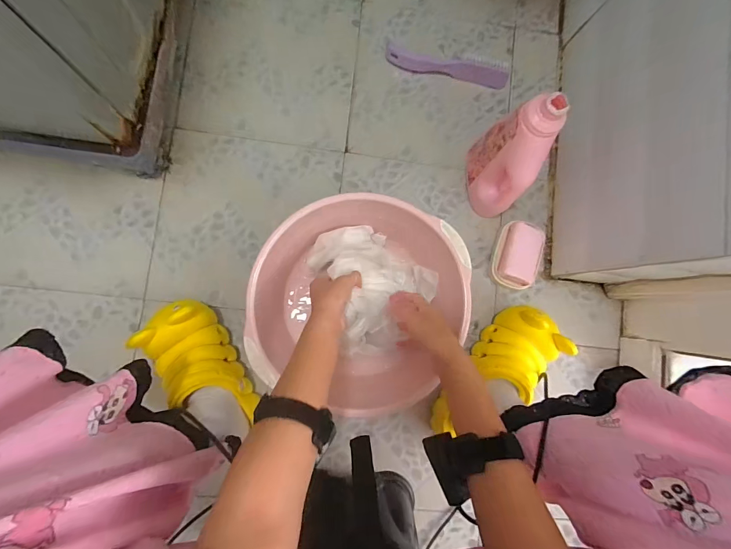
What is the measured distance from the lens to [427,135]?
65.7 cm

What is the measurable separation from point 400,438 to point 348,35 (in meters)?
0.73

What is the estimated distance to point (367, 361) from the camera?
22.70 inches

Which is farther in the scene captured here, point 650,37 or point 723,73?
point 650,37

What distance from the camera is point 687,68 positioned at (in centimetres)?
42.2

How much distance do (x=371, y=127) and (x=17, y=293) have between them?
0.65m

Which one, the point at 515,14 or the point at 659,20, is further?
the point at 515,14

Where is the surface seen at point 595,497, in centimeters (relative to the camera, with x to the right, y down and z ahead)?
(21.9, 21.3, 33.8)

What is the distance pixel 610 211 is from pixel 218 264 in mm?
626

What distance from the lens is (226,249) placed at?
605 millimetres

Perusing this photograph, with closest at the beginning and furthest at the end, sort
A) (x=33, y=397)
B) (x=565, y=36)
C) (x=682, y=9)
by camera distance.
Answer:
(x=33, y=397) < (x=682, y=9) < (x=565, y=36)

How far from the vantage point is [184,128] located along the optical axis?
2.004ft

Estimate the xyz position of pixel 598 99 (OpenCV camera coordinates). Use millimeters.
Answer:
(374, -281, 569)

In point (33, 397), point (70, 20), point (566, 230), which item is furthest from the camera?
point (566, 230)

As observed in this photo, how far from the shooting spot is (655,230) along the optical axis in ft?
1.49

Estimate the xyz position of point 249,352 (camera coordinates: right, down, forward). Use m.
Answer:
(-0.154, 0.104, 0.470)

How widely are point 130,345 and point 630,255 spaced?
692 millimetres

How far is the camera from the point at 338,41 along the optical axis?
2.155 ft

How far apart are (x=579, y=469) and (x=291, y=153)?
610 millimetres

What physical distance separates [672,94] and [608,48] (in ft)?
0.56

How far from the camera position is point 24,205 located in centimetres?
57.5

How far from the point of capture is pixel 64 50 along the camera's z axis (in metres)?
0.37

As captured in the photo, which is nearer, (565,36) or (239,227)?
(239,227)
